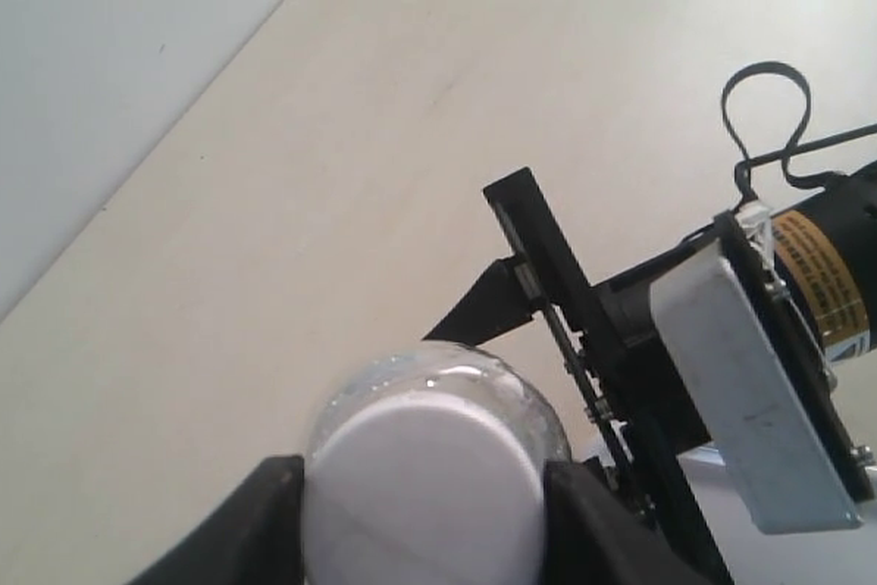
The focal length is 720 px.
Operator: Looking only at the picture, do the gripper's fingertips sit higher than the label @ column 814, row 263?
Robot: No.
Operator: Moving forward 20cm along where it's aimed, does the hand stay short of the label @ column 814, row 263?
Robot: No
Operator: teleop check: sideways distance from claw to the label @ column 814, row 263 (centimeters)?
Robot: Around 12.1cm right.
